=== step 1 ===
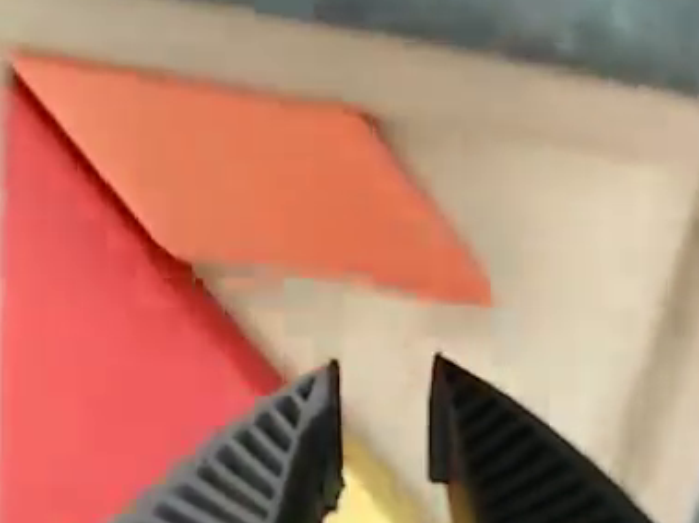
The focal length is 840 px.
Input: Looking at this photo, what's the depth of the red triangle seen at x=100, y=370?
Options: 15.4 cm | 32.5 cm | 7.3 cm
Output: 15.4 cm
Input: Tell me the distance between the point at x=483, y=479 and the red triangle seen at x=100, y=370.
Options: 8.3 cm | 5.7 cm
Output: 8.3 cm
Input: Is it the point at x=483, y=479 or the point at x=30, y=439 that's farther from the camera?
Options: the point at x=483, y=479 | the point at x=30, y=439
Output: the point at x=30, y=439
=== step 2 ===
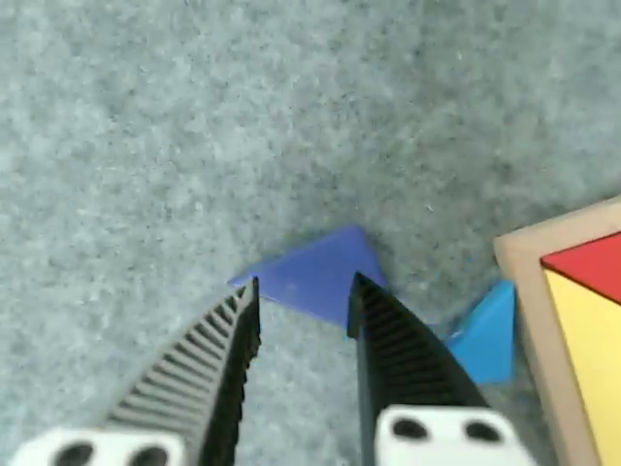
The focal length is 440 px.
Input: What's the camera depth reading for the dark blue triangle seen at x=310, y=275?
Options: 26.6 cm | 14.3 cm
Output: 14.3 cm
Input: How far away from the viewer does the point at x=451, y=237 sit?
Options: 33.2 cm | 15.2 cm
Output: 15.2 cm
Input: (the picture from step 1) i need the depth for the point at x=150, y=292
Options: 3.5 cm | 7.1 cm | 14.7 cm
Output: 14.7 cm
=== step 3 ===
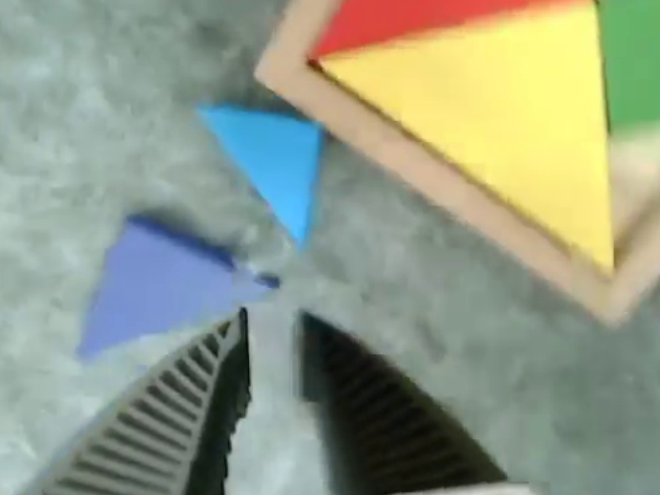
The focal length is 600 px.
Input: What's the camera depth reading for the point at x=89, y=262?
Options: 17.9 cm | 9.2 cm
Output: 17.9 cm
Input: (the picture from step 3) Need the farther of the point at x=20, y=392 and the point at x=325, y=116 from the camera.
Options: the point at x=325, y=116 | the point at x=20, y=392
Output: the point at x=20, y=392
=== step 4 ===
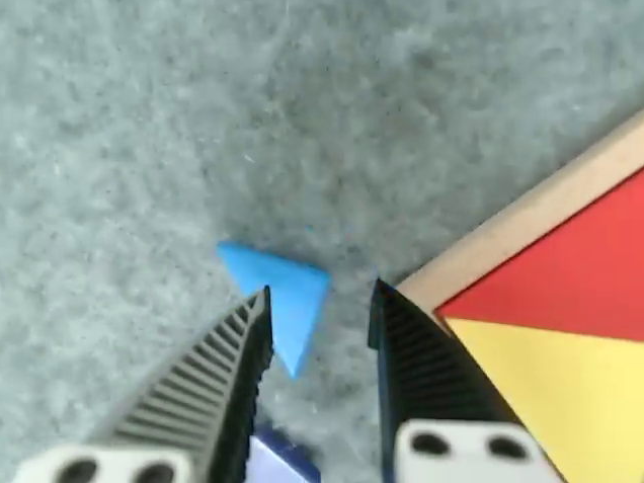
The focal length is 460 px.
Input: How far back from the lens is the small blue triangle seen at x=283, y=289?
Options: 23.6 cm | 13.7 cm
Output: 13.7 cm
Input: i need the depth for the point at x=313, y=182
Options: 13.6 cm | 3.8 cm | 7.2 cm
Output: 13.6 cm
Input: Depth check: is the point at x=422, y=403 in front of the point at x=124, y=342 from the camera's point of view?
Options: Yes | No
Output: Yes
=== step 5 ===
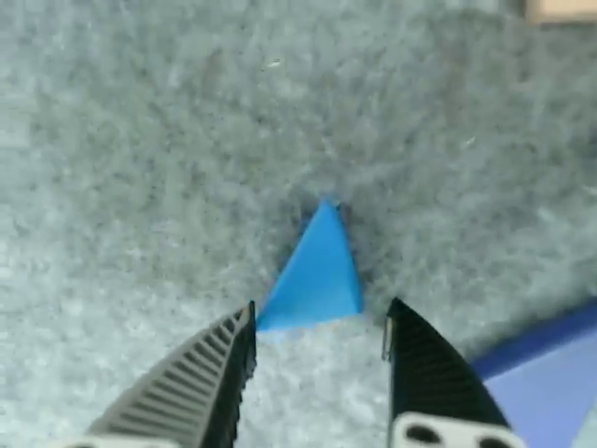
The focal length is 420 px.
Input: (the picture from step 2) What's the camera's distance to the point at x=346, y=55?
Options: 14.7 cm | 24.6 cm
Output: 14.7 cm
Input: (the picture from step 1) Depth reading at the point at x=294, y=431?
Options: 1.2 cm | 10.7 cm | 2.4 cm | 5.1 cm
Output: 10.7 cm
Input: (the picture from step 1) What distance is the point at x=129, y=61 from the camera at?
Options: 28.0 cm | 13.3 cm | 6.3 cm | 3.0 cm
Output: 13.3 cm
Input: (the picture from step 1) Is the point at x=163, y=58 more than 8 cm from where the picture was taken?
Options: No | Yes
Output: Yes
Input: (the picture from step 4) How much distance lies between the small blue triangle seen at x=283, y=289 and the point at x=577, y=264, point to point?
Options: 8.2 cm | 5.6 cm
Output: 8.2 cm
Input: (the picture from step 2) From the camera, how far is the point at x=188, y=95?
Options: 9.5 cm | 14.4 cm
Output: 14.4 cm
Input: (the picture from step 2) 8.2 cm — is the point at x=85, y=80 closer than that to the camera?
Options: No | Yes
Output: No
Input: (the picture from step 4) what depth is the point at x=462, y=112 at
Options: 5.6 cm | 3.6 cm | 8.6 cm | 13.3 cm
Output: 13.3 cm
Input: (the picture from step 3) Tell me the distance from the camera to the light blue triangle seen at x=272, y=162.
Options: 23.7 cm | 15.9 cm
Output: 15.9 cm
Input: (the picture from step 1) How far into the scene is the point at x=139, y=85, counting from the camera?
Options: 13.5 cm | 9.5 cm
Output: 13.5 cm
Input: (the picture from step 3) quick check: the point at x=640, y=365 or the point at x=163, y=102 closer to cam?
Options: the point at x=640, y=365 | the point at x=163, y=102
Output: the point at x=163, y=102
